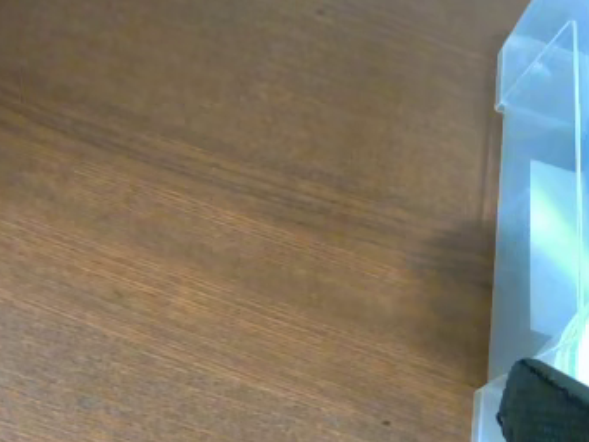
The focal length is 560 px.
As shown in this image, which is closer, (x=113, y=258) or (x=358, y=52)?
(x=113, y=258)

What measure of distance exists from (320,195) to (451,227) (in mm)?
88

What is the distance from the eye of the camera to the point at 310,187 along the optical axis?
36.7 cm

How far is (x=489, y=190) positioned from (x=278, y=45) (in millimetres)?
181

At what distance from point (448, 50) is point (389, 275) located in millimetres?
198

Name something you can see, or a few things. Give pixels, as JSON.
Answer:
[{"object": "clear plastic container", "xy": [546, 142]}]

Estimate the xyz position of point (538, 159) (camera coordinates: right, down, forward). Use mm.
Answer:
(165, -42, 398)

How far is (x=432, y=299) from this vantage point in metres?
0.352

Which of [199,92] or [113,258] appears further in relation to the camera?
[199,92]

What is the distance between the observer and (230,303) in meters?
0.324

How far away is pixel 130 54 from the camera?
0.381 meters

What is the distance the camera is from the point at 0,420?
27.3 cm

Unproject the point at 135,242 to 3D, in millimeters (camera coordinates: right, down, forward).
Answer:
(-94, 13, 326)

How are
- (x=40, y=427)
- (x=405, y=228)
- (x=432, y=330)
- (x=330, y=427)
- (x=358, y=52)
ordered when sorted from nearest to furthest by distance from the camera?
(x=40, y=427) < (x=330, y=427) < (x=432, y=330) < (x=405, y=228) < (x=358, y=52)

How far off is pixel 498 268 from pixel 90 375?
255 millimetres

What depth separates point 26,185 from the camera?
32.5 cm

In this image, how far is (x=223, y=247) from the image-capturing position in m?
0.337

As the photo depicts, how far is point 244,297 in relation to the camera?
32.7 cm
